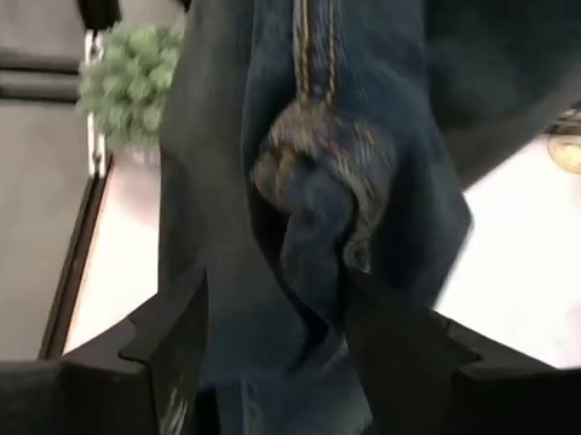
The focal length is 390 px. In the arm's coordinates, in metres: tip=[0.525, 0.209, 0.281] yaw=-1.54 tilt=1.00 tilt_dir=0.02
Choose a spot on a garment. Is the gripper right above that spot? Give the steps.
Garment: at (410, 44)
Going straight down, the gripper lands at: (276, 286)
Error right in the picture ≈ 0.031 m
Error up in the picture ≈ 0.043 m
Picture right, in the arm's axes = (cos(yaw), sin(yaw)) = (cos(-1.54), sin(-1.54)) = (0.031, -1.000)
Picture up, in the arm's axes = (-sin(yaw), cos(yaw)) = (1.000, 0.031)
Move = error right × picture right + error up × picture up = 0.031 × (0.031, -1.000) + 0.043 × (1.000, 0.031) = (0.044, -0.030) m
Goal = tip + move = (0.525, 0.209) + (0.044, -0.030) = (0.569, 0.179) m
Distance to move = √(0.044² + (-0.030)²) = 0.053 m
Lined up (within 0.02 m)? 0.053 ≥ 0.02, so no
